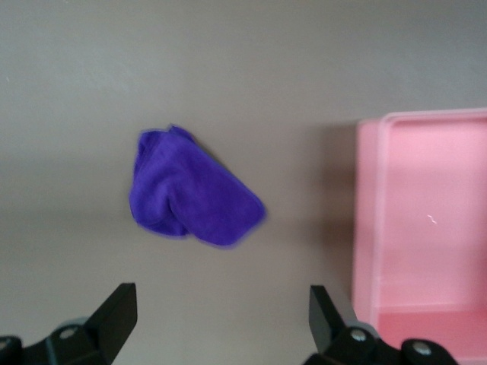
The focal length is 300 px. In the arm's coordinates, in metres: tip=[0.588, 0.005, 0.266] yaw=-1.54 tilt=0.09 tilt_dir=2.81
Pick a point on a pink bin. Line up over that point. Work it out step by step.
Pink bin: at (420, 261)
Going straight down, the gripper lands at: (242, 187)
Gap right in the picture ≈ 0.272 m
Gap up in the picture ≈ -0.120 m
Picture right, in the arm's axes = (cos(yaw), sin(yaw)) = (cos(-1.54), sin(-1.54)) = (0.031, -1.000)
Picture up, in the arm's axes = (-sin(yaw), cos(yaw)) = (1.000, 0.031)
Move = gap right * picture right + gap up * picture up = 0.272 * (0.031, -1.000) + (-0.120) * (1.000, 0.031) = (-0.112, -0.276) m
Goal = tip + move = (0.588, 0.005) + (-0.112, -0.276) = (0.476, -0.271) m
Distance to move = sqrt((-0.112)^2 + (-0.276)^2) = 0.298 m
Lined up to begin with (within 0.02 m)? 0.298 >= 0.02, so no
